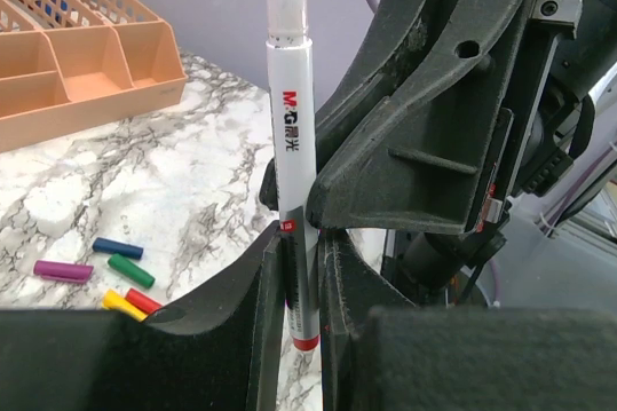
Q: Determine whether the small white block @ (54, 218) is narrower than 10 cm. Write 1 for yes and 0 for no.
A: 1
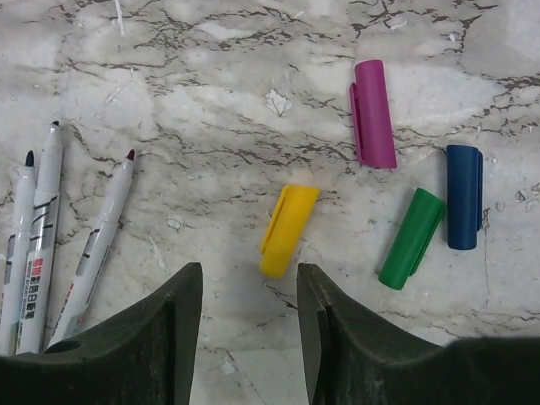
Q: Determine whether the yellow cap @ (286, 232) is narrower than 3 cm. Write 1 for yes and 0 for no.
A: 1
